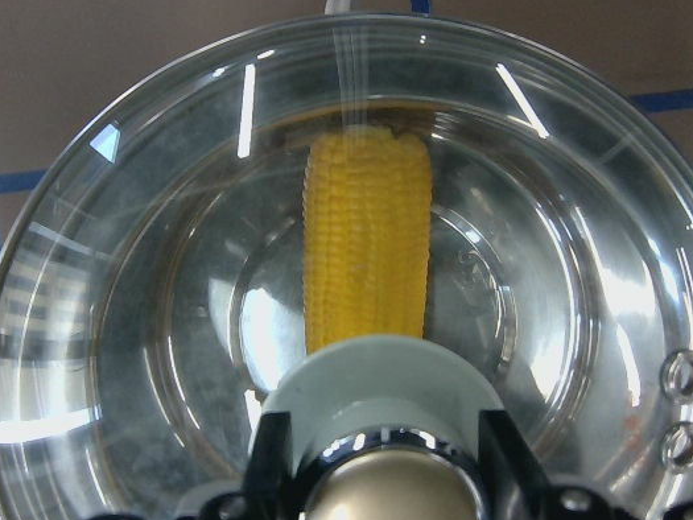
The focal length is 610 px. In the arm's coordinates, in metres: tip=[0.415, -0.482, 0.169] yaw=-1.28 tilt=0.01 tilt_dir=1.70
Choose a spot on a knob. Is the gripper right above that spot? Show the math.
Knob: at (394, 499)
Spot straight below the gripper: (384, 444)
Gap right in the picture ≈ 0.001 m
Gap up in the picture ≈ 0.002 m
Picture right, in the arm's axes = (cos(yaw), sin(yaw)) = (cos(-1.28), sin(-1.28)) = (0.287, -0.958)
Picture up, in the arm's axes = (-sin(yaw), cos(yaw)) = (0.958, 0.287)
Move = gap right × picture right + gap up × picture up = 0.001 × (0.287, -0.958) + 0.002 × (0.958, 0.287) = (0.002, 0.000) m
New position = tip + move = (0.415, -0.482) + (0.002, 0.000) = (0.417, -0.482) m
Distance to move = √(0.002² + 0.000²) = 0.002 m
Lined up (within 0.02 m)? 0.002 < 0.02, so yes
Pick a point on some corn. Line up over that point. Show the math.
Corn: at (367, 231)
Spot straight below the gripper: (384, 444)
Gap right in the picture ≈ -0.002 m
Gap up in the picture ≈ 0.048 m
Picture right, in the arm's axes = (cos(yaw), sin(yaw)) = (cos(-1.28), sin(-1.28)) = (0.287, -0.958)
Picture up, in the arm's axes = (-sin(yaw), cos(yaw)) = (0.958, 0.287)
Move = gap right × picture right + gap up × picture up = -0.002 × (0.287, -0.958) + 0.048 × (0.958, 0.287) = (0.045, 0.016) m
New position = tip + move = (0.415, -0.482) + (0.045, 0.016) = (0.460, -0.466) m
Distance to move = √(0.045² + 0.016²) = 0.048 m
Lined up already (within 0.02 m)? 0.048 ≥ 0.02, so no
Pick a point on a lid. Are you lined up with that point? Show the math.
Lid: at (151, 300)
Spot straight below the gripper: (384, 444)
Gap right in the picture ≈ -0.088 m
Gap up in the picture ≈ 0.020 m
Picture right, in the arm's axes = (cos(yaw), sin(yaw)) = (cos(-1.28), sin(-1.28)) = (0.287, -0.958)
Picture up, in the arm's axes = (-sin(yaw), cos(yaw)) = (0.958, 0.287)
Move = gap right × picture right + gap up × picture up = -0.088 × (0.287, -0.958) + 0.020 × (0.958, 0.287) = (-0.006, 0.090) m
New position = tip + move = (0.415, -0.482) + (-0.006, 0.090) = (0.409, -0.392) m
Distance to move = √((-0.006)² + 0.090²) = 0.090 m
Lined up (within 0.02 m)? 0.090 ≥ 0.02, so no
